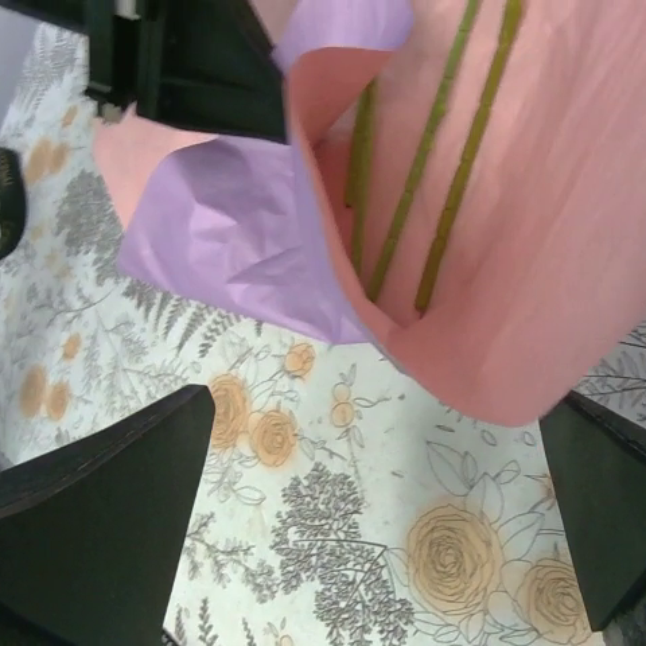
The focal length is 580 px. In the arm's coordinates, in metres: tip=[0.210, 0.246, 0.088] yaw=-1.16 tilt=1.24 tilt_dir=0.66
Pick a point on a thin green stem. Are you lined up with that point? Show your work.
Thin green stem: at (497, 66)
Spot straight below the gripper: (510, 431)
Gap right in the picture ≈ 0.008 m, ignoring height (the point only appears left of the landing spot because of the viewpoint)
Gap up in the picture ≈ 0.154 m
Picture right, in the arm's axes = (cos(yaw), sin(yaw)) = (cos(-1.16), sin(-1.16)) = (0.399, -0.917)
Picture up, in the arm's axes = (-sin(yaw), cos(yaw)) = (0.917, 0.399)
Move = gap right × picture right + gap up × picture up = 0.008 × (0.399, -0.917) + 0.154 × (0.917, 0.399) = (0.144, 0.054) m
Goal = tip + move = (0.210, 0.246) + (0.144, 0.054) = (0.354, 0.300) m
Length of the move = √(0.144² + 0.054²) = 0.154 m
Lined up (within 0.02 m)? 0.154 ≥ 0.02, so no
